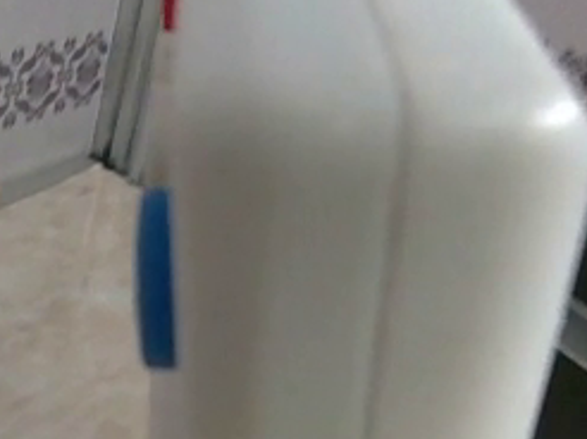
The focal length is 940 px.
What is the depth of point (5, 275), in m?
0.66
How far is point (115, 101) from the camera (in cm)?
85.5
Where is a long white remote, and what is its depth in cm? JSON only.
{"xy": [387, 156], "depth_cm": 3.9}
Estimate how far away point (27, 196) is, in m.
0.77
